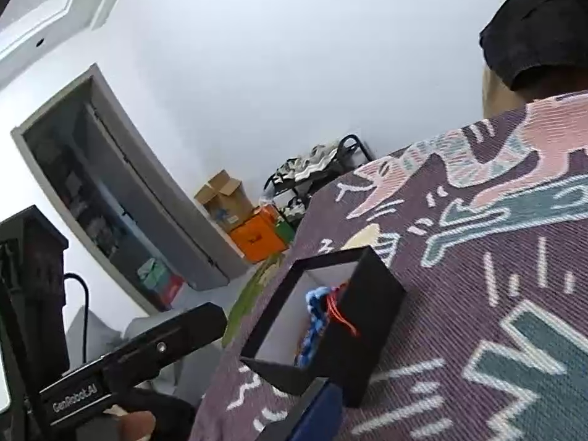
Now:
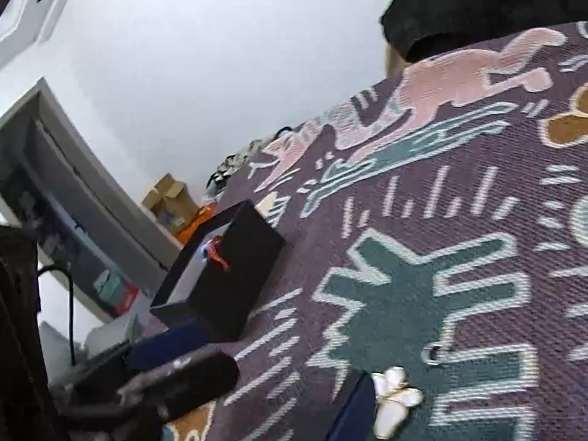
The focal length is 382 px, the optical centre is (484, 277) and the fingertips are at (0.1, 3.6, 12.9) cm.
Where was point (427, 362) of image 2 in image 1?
out of view
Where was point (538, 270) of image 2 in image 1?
out of view
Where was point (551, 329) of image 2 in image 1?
out of view
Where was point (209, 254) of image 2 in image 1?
[328, 310]
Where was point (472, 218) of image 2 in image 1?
out of view
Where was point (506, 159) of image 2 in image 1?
out of view
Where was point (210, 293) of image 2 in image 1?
[335, 359]
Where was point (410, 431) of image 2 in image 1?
out of view
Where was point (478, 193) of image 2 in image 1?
out of view
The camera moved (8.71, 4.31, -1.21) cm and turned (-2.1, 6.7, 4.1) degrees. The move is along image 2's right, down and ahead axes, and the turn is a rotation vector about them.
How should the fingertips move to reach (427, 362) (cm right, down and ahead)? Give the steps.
In image 1: out of view, so can't triangulate
Estimated depth ≈ 18.9 cm
Right of the camera = (x − centre x) × depth ÷ focal length = (427 − 484) × 18.9 ÷ 382 = -2.8 cm
Down from the camera = (y − centre y) × depth ÷ focal length = (362 − 277) × 18.9 ÷ 382 = 4.2 cm
Offset = (right, down, depth) − fingertips = (-2.8, 4.2, 18.9) − (0.1, 3.6, 12.9) = (-2.9, 0.6, 6.0) cm
Between the fingers? no
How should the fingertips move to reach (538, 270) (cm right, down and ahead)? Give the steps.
In image 1: out of view, so can't triangulate
Estimated depth ≈ 20.2 cm
Right of the camera = (x − centre x) × depth ÷ focal length = (538 − 484) × 20.2 ÷ 382 = 2.9 cm
Down from the camera = (y − centre y) × depth ÷ focal length = (270 − 277) × 20.2 ÷ 382 = -0.4 cm
Offset = (right, down, depth) − fingertips = (2.9, -0.4, 20.2) − (0.1, 3.6, 12.9) = (2.8, -4.0, 7.3) cm
Between the fingers? no
